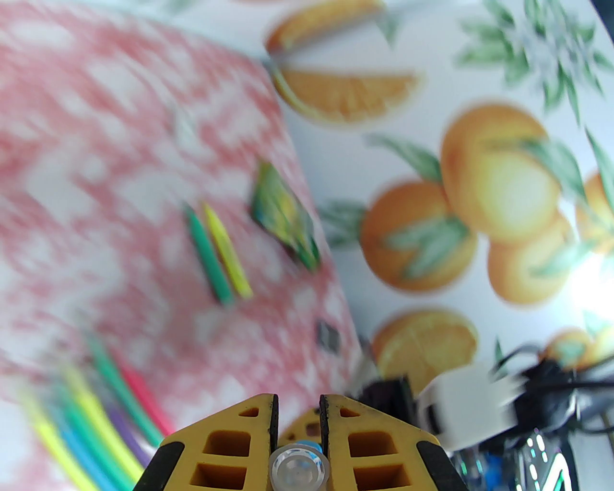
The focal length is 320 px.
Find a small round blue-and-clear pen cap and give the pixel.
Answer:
(298, 467)

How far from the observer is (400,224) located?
693 mm

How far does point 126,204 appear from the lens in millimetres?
276

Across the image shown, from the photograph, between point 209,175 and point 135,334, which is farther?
point 209,175

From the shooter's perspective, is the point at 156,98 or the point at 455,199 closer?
the point at 156,98

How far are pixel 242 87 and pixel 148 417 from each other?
0.530 metres

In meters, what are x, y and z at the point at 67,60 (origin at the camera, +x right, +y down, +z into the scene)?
(-0.235, -0.191, 0.217)

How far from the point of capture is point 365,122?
66.2 cm

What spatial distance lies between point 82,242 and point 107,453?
17.2 cm

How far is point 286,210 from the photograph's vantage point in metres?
0.503

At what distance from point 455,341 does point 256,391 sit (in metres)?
0.554

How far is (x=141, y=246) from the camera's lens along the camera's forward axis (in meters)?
0.283

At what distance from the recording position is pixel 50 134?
0.668ft

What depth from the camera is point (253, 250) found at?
1.466 ft

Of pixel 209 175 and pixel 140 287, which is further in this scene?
pixel 209 175

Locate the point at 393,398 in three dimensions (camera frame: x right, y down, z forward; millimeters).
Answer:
(65, 103, 198)

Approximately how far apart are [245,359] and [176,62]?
16.24 inches

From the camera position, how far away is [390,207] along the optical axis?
692mm
